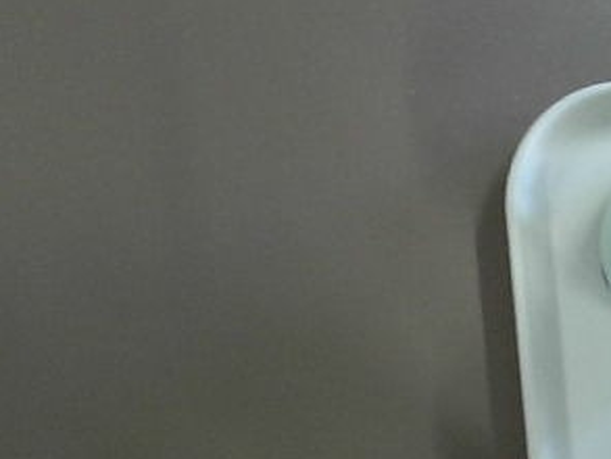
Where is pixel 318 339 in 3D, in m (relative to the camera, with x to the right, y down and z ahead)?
(0.003, 0.031, 0.271)

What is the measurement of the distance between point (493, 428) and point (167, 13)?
0.149 meters

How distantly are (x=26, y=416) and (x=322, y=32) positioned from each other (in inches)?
5.27

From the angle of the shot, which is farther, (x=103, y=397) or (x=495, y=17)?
(x=495, y=17)

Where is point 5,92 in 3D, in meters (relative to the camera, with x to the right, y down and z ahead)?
(-0.081, -0.037, 0.282)

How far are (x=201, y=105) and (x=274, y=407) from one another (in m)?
0.087

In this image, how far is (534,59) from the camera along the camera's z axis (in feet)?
0.938

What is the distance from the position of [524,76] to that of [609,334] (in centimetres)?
8.0

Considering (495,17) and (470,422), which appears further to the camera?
(495,17)

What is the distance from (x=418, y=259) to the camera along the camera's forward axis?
0.902 ft

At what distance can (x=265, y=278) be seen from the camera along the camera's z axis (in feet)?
0.898

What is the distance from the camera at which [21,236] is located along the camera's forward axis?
0.275 meters

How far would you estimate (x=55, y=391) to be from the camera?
0.268 m

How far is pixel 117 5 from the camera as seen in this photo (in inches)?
11.29

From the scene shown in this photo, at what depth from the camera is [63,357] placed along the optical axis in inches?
10.61

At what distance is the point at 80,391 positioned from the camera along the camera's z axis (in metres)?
0.268

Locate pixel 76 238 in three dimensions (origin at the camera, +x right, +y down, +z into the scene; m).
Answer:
(-0.062, 0.003, 0.275)

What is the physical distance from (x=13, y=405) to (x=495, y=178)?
0.481 ft

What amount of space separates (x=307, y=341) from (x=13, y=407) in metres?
0.079

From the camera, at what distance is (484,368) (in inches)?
10.62
